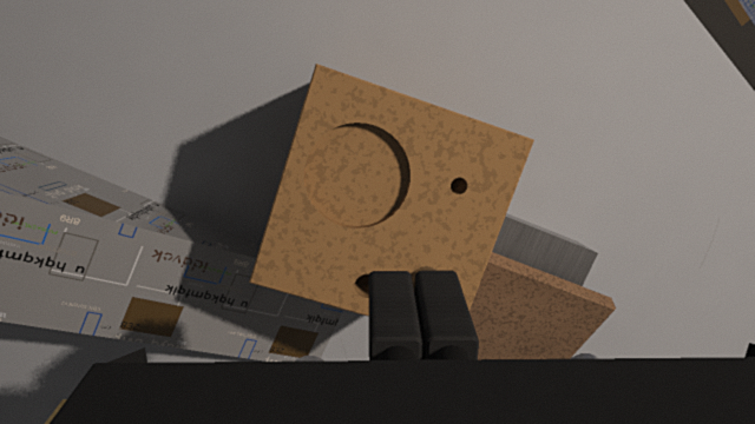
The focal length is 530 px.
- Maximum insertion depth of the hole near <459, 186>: 0.010 metres
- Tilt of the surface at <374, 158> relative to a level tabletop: 0 deg
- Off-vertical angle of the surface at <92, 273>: 66 deg
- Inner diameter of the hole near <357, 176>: 0.033 metres
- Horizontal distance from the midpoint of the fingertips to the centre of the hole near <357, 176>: 0.022 metres
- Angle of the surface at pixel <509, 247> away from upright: 90 deg
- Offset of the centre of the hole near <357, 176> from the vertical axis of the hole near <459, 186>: 0.032 metres
